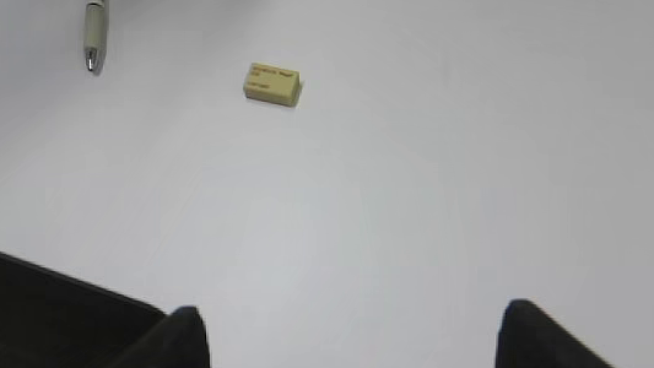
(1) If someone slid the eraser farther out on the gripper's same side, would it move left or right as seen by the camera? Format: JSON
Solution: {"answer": "left"}
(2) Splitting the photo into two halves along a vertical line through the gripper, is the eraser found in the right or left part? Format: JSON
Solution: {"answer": "left"}
